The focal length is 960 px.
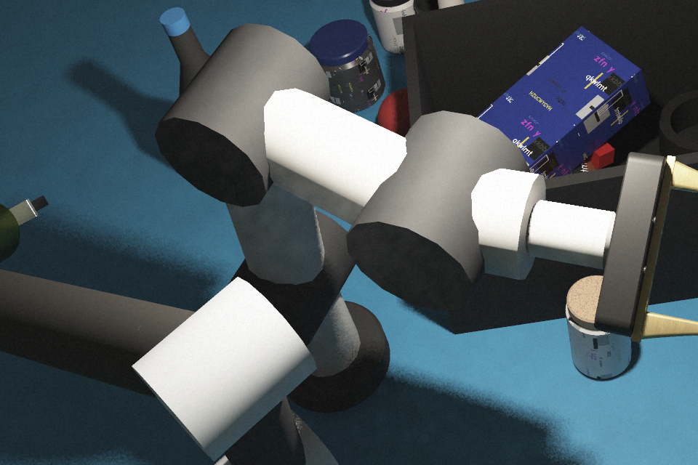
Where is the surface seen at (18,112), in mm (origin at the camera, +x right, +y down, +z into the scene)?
(-539, -196, 1560)

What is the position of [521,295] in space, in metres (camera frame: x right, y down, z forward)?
(0.186, 0.068, 1.028)

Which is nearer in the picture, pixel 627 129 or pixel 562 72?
pixel 562 72

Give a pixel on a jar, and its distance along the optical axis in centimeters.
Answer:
(349, 64), 129.1 centimeters

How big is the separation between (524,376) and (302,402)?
0.244 m

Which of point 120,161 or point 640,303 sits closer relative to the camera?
point 640,303

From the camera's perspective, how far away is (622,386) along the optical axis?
993 millimetres

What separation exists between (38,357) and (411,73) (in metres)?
0.524

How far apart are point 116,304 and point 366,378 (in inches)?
16.62

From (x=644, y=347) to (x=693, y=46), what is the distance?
375 mm

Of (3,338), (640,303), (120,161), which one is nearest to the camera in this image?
(640,303)

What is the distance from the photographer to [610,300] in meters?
0.637

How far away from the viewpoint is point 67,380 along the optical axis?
1184 millimetres

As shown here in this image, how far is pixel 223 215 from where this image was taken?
50.98 inches

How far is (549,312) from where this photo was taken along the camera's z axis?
1053 millimetres

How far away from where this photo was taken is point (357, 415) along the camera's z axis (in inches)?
41.35

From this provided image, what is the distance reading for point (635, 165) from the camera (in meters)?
0.646

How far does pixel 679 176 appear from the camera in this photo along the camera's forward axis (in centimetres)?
64.9
